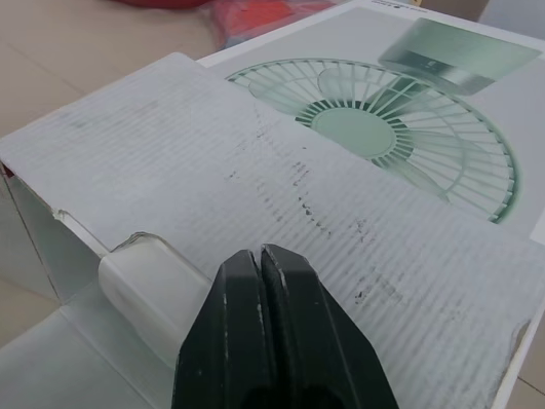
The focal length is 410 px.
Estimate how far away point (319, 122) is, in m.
0.147
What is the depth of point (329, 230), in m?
0.110
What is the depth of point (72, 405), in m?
0.151
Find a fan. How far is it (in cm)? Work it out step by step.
Position in the image: (389, 116)
Edges: (279, 60), (517, 183)
Size in pixels = √((517 - 279)² + (183 - 60)²) = 268 px
True size ≈ 10.4 cm
Depth = focal length × true size / size in pixels = 410 × 10.4 / 268 = 15.9 cm
